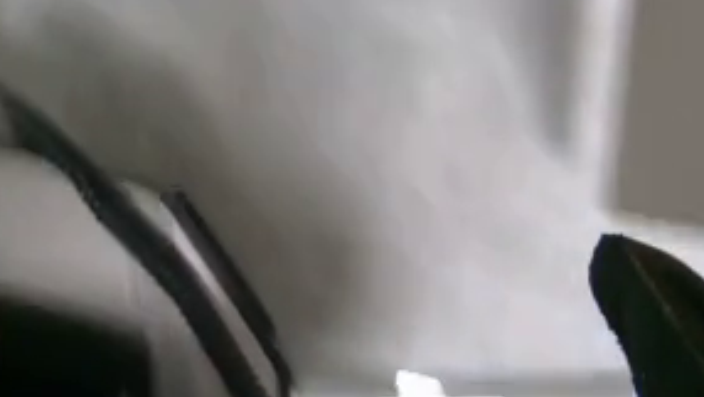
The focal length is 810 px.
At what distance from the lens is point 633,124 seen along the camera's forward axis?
0.576m

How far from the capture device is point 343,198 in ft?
2.559

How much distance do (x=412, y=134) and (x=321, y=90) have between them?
95 millimetres

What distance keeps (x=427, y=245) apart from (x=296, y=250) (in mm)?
124

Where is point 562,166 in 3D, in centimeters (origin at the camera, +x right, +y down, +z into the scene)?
(19.2, -2.7, 79.1)

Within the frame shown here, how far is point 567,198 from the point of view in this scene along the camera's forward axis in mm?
791

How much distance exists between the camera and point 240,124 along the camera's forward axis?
2.540 ft

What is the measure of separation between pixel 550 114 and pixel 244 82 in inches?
11.27

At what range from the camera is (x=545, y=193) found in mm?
790

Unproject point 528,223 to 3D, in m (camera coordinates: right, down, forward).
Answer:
(0.162, 0.025, 0.789)

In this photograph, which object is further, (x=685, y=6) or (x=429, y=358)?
(x=429, y=358)

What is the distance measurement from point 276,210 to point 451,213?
0.165 metres

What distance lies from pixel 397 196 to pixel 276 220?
11.7cm

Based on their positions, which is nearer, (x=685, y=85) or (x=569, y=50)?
(x=685, y=85)

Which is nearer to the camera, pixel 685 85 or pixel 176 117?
pixel 685 85

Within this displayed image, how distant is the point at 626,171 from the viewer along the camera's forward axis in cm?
58.5

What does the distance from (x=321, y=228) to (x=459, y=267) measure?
0.447 ft

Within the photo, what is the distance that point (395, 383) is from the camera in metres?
0.793

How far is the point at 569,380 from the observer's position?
79.9 cm

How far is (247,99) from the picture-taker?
0.775 m

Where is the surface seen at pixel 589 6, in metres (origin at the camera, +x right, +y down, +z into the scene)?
(0.214, -0.174, 0.799)
